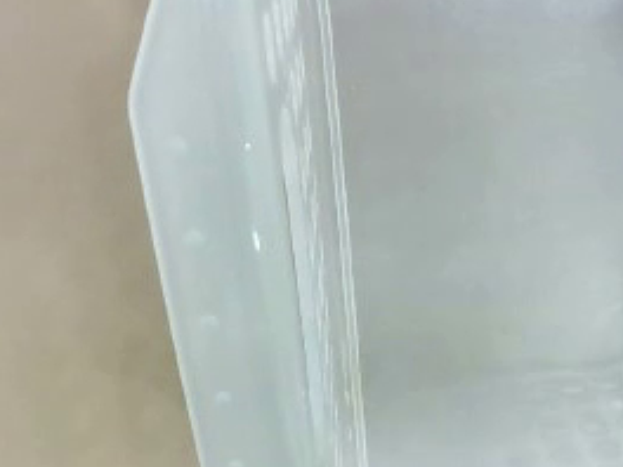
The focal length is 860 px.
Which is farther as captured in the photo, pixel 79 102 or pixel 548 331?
pixel 548 331

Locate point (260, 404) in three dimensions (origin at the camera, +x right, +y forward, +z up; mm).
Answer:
(-6, 92, -19)

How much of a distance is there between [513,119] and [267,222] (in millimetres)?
105

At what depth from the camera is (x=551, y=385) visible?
205 mm

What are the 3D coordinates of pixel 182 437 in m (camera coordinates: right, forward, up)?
(-0.030, 0.194, -0.047)

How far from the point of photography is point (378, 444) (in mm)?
209

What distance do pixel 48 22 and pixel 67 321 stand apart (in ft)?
0.21

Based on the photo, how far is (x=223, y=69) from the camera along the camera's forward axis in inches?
3.19

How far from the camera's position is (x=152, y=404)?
18.9 centimetres

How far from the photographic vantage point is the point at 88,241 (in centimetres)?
17.2

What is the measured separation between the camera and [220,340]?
0.09 m

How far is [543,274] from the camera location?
0.19 metres

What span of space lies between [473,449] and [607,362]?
0.134ft

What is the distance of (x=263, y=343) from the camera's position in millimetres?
90

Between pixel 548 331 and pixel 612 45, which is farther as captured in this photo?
pixel 548 331

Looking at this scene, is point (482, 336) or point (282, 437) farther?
point (482, 336)

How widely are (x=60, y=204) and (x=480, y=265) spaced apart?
0.09 m

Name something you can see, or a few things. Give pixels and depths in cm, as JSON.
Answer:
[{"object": "basket", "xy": [251, 305], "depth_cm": 8.9}]
